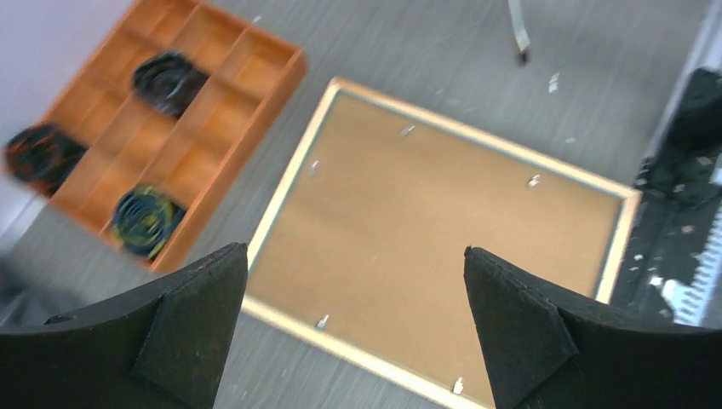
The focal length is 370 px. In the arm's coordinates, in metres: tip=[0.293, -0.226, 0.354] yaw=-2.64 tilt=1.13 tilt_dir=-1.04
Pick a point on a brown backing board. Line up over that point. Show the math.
Brown backing board: at (389, 198)
Going straight down, the gripper lands at: (371, 288)
Offset right in the image ≈ 0.026 m
Offset up in the image ≈ 0.118 m
Image right, in the arm's axes = (cos(yaw), sin(yaw)) = (cos(-2.64), sin(-2.64)) = (-0.877, -0.481)
Image up, in the arm's axes = (-sin(yaw), cos(yaw)) = (0.481, -0.877)
Move = offset right * image right + offset up * image up = 0.026 * (-0.877, -0.481) + 0.118 * (0.481, -0.877) = (0.034, -0.116) m
Target = tip + move = (0.293, -0.226) + (0.034, -0.116) = (0.327, -0.342) m
Distance to move = sqrt(0.034^2 + (-0.116)^2) = 0.121 m
Lined up before moving (within 0.02 m)? 0.121 >= 0.02, so no
